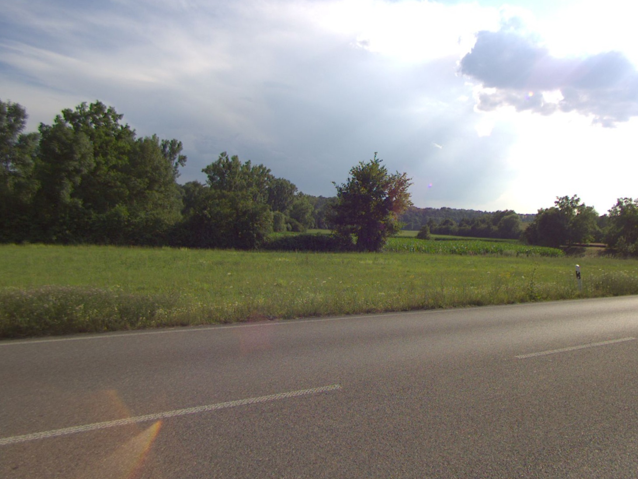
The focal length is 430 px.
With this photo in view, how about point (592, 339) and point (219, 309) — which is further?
point (219, 309)

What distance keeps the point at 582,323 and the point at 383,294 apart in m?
4.74

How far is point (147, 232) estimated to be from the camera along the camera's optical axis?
122 ft

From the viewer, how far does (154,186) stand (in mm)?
40986

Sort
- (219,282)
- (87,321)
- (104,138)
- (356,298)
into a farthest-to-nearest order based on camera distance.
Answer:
1. (104,138)
2. (219,282)
3. (356,298)
4. (87,321)

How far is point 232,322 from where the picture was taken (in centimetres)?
801

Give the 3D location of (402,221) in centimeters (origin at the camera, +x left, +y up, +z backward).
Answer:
(-885, 183, -4505)

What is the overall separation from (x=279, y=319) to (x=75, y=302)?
339cm

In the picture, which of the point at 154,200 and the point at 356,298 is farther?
the point at 154,200

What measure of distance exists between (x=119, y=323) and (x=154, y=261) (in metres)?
10.2

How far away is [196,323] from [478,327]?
511cm

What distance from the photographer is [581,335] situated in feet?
22.8

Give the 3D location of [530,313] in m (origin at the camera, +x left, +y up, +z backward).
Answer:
(-4.74, -1.60, -9.27)

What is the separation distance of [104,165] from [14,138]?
311 inches

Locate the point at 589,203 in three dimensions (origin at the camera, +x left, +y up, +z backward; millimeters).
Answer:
(-47711, 6106, -72607)

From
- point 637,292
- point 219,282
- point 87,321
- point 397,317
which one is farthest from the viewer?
point 637,292

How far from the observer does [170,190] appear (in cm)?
4425

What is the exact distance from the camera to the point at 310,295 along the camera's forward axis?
9620mm

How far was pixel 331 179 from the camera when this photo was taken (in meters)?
43.4

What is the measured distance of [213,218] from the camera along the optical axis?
127 feet

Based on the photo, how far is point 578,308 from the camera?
1028 centimetres

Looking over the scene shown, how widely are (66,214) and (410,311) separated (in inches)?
1380
